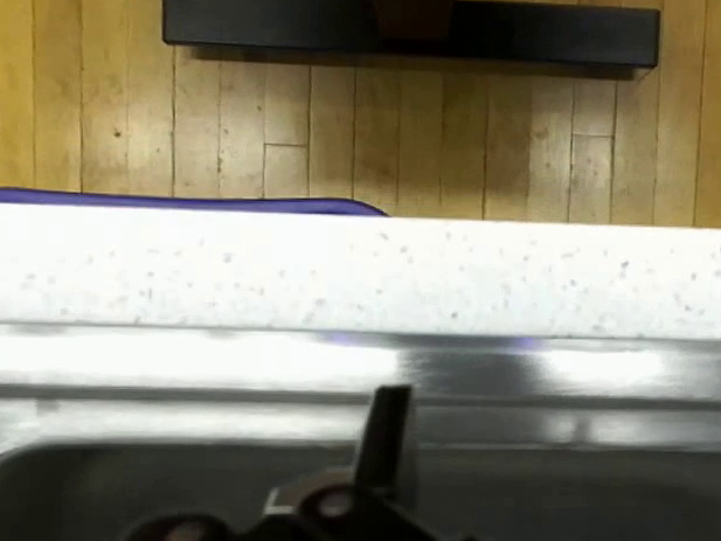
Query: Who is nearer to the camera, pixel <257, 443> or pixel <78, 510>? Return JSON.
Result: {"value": "pixel <257, 443>"}
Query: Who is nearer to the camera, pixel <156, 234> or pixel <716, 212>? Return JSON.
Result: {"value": "pixel <156, 234>"}
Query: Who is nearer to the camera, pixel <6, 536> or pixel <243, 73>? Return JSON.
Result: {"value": "pixel <6, 536>"}
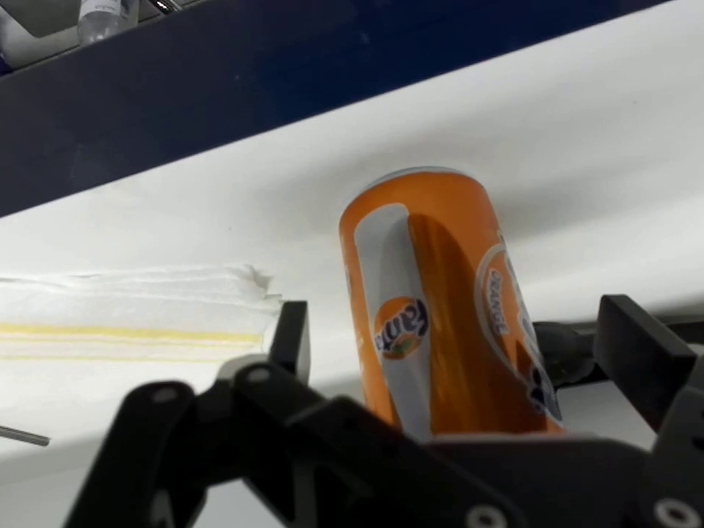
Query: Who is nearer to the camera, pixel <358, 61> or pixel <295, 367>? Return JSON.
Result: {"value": "pixel <295, 367>"}
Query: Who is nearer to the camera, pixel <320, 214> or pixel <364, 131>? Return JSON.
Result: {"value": "pixel <364, 131>"}
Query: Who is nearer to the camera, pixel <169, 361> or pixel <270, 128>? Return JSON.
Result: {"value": "pixel <270, 128>"}
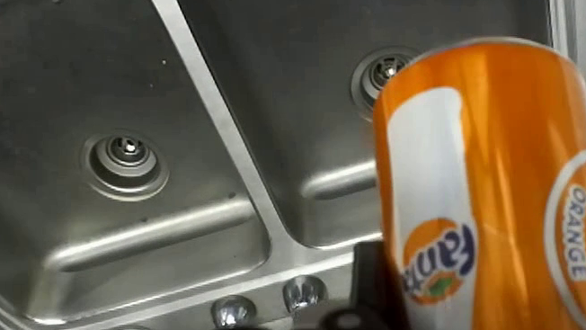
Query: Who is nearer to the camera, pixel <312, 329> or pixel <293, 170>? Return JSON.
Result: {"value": "pixel <312, 329>"}
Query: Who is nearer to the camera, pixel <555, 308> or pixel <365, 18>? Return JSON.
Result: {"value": "pixel <555, 308>"}
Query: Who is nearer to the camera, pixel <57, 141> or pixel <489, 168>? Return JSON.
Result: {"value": "pixel <489, 168>"}
